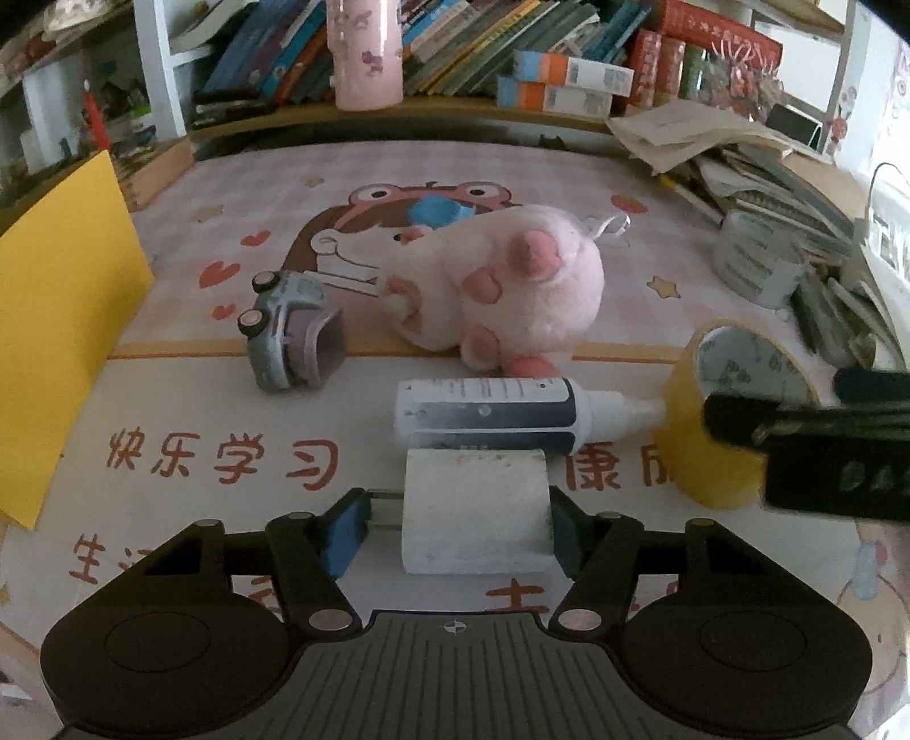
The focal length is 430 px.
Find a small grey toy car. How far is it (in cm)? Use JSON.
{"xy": [290, 331], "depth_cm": 17.7}
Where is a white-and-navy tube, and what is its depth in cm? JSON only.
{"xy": [512, 413], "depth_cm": 15.7}
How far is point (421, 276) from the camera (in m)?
0.183
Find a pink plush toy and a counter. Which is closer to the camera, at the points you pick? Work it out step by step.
Pink plush toy: at (512, 291), depth ≈ 16.8 cm
Counter: at (188, 410), depth ≈ 19.0 cm
Compare the depths: 16.8 < 19.0
Answer: pink plush toy
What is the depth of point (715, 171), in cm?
31.2
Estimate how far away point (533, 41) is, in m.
0.401
